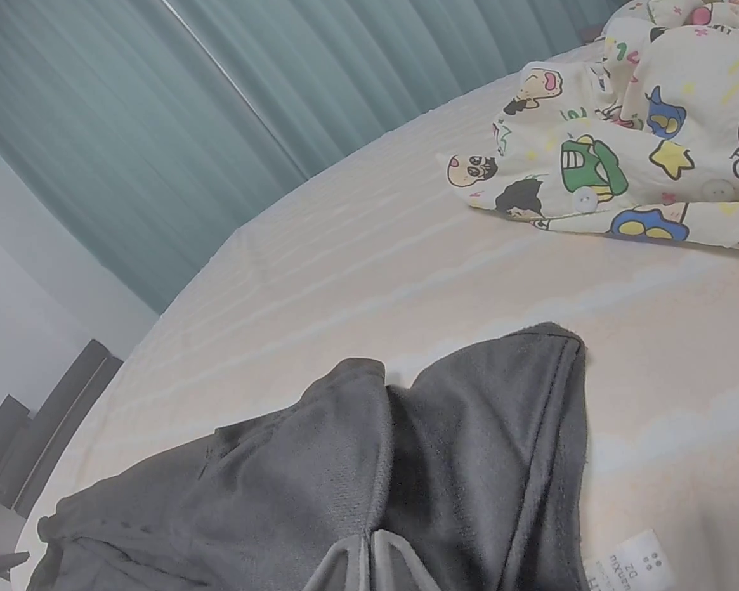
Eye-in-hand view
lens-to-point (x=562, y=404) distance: 0.10 metres
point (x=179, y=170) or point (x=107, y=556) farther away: Point (x=179, y=170)
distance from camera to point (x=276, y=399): 0.23 metres
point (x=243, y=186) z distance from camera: 1.68 metres
